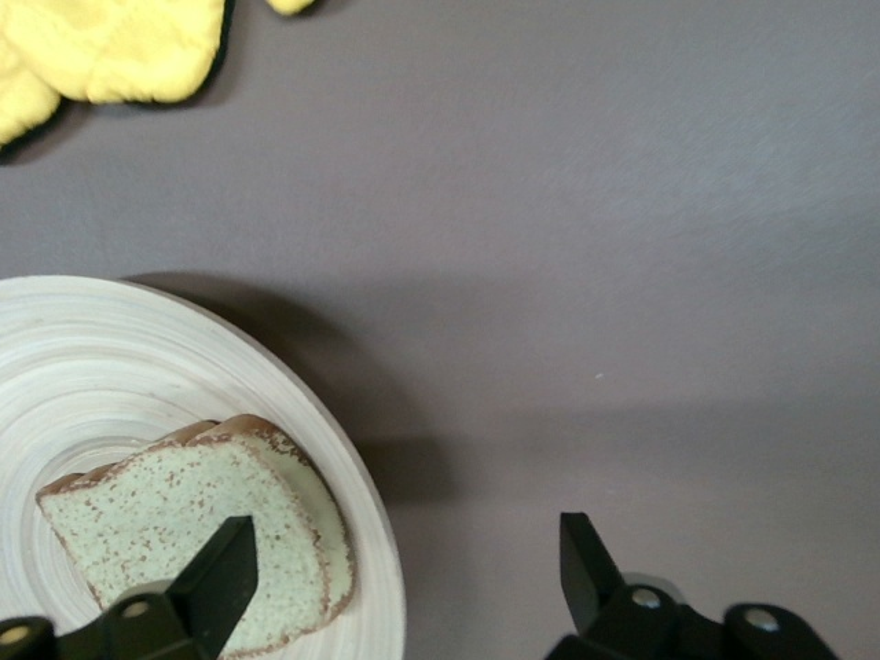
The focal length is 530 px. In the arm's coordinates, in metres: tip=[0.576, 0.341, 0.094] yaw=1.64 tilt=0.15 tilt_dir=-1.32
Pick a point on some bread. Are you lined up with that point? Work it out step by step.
Bread: at (132, 519)
Going straight down, the gripper lands at: (448, 429)
Error right in the image ≈ -0.140 m
Error up in the image ≈ -0.034 m
Image right, in the arm's axes = (cos(yaw), sin(yaw)) = (cos(1.64), sin(1.64)) = (-0.069, 0.998)
Image up, in the arm's axes = (-sin(yaw), cos(yaw)) = (-0.998, -0.069)
Move = error right × image right + error up × image up = -0.140 × (-0.069, 0.998) + (-0.034) × (-0.998, -0.069) = (0.044, -0.137) m
Goal = tip + move = (0.576, 0.341) + (0.044, -0.137) = (0.620, 0.204) m
Distance to move = √(0.044² + (-0.137)²) = 0.144 m
Lined up (within 0.02 m)? 0.144 ≥ 0.02, so no
